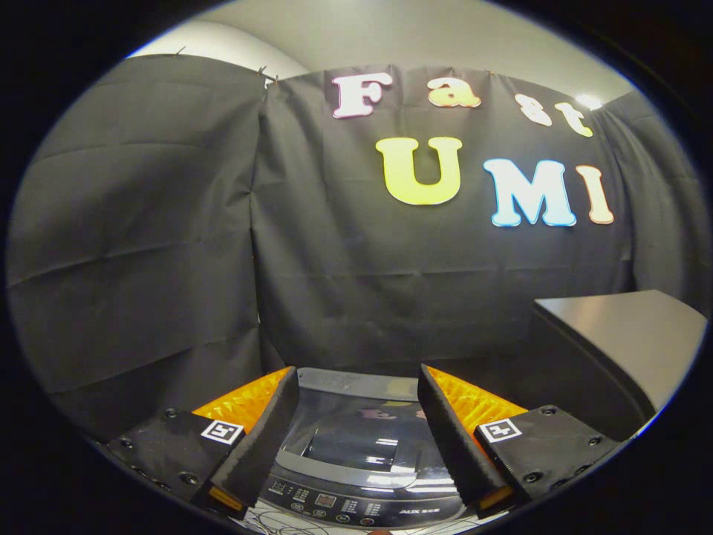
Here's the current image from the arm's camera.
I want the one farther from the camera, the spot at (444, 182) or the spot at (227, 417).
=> My answer is the spot at (444, 182).
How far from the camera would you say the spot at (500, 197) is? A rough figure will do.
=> Somewhere near 77 centimeters.
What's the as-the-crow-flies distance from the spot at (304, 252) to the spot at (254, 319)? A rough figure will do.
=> About 35 centimeters, straight-line.
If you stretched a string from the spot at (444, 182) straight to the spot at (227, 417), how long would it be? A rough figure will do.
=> Around 95 centimeters, point to point.
